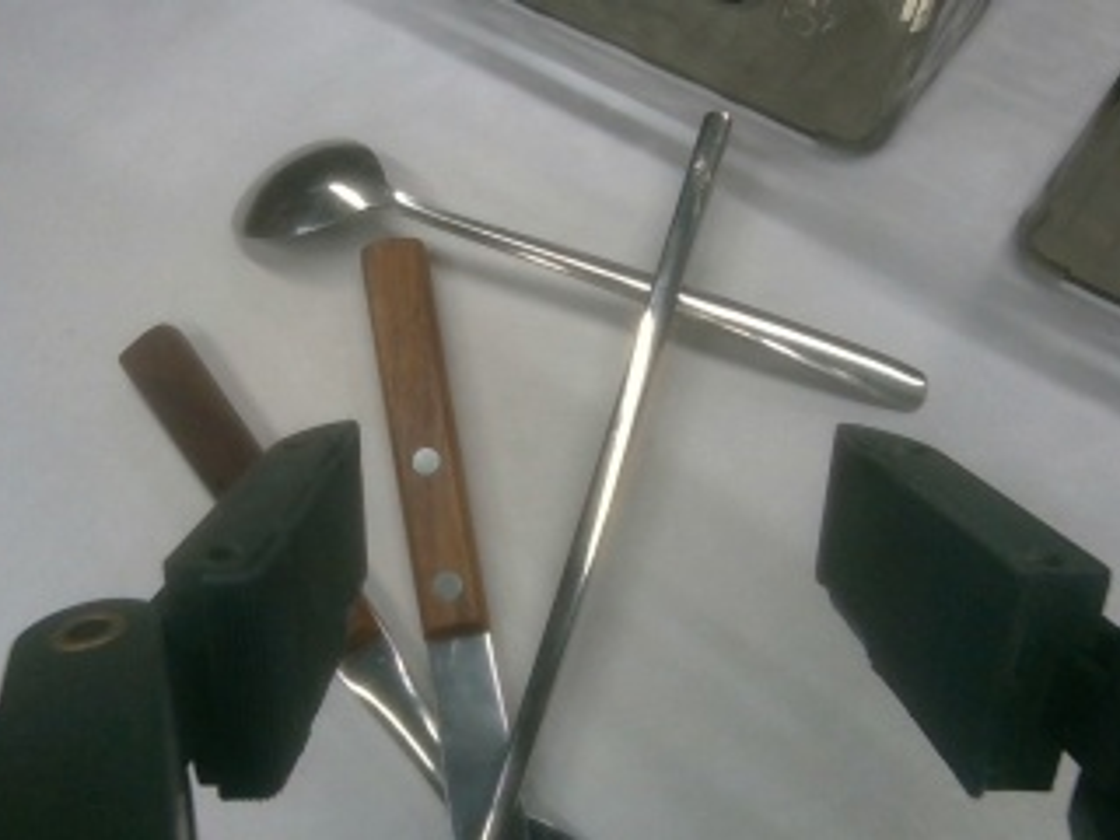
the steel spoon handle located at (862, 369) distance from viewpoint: 16.7 centimeters
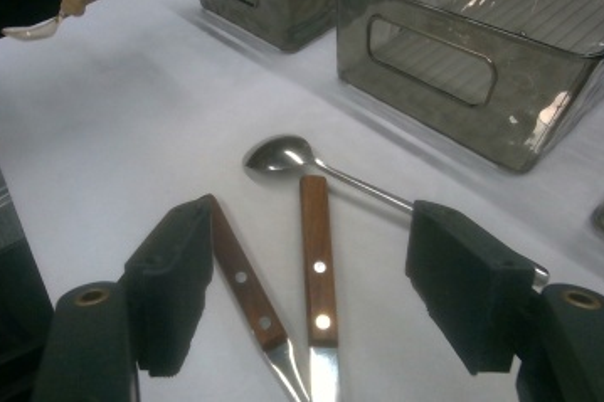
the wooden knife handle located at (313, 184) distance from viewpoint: 21.2 centimeters
